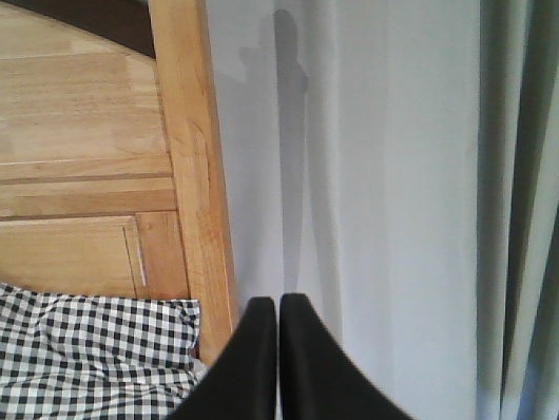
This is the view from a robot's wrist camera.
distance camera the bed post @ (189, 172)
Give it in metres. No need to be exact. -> about 0.73 metres
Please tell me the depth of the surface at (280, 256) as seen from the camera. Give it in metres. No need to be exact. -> about 0.91 metres
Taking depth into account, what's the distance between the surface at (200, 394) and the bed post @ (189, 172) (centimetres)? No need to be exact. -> about 66 centimetres
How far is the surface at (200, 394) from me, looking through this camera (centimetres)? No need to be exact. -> about 8 centimetres
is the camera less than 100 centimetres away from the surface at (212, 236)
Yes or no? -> yes
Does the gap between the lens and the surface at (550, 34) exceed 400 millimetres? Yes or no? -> yes
